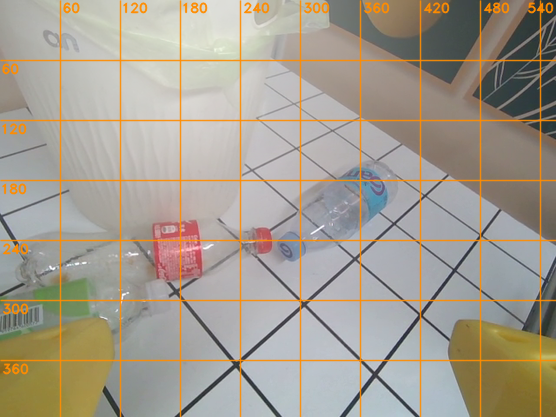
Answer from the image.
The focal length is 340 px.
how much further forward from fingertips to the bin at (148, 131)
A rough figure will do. It's 21 cm.
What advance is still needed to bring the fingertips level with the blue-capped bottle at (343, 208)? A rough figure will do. Around 31 cm forward.
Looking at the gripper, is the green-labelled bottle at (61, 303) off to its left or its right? Hmm, left.
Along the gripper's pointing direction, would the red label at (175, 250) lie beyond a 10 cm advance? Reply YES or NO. YES
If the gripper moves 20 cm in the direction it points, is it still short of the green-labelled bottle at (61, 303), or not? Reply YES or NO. NO
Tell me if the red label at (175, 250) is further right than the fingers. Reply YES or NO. NO
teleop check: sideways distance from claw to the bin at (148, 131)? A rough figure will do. Around 11 cm to the left.
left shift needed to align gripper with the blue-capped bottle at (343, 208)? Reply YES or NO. NO
